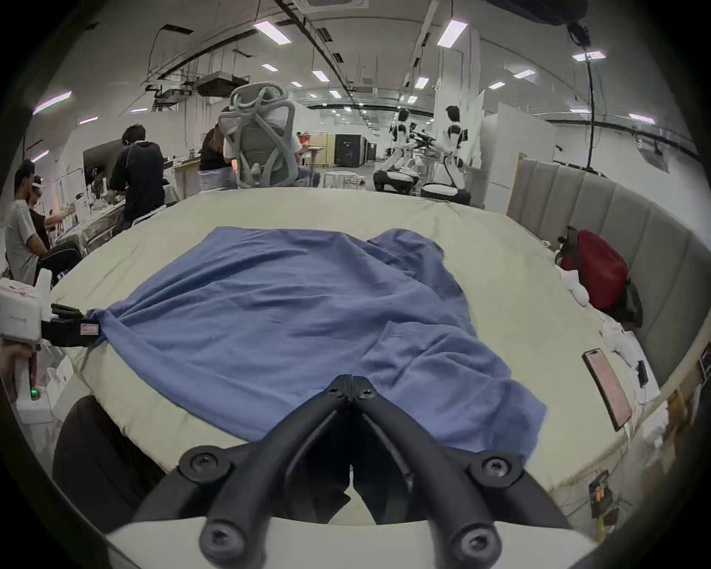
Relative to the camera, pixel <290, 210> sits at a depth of 66.8 centimeters.
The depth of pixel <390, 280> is 31.6 centimeters.
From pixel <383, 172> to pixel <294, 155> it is 262.7 centimeters.
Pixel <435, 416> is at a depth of 15.0 centimeters.
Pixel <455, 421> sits 14.4 centimeters from the camera.
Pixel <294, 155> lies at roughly 115.9 centimeters from the camera.
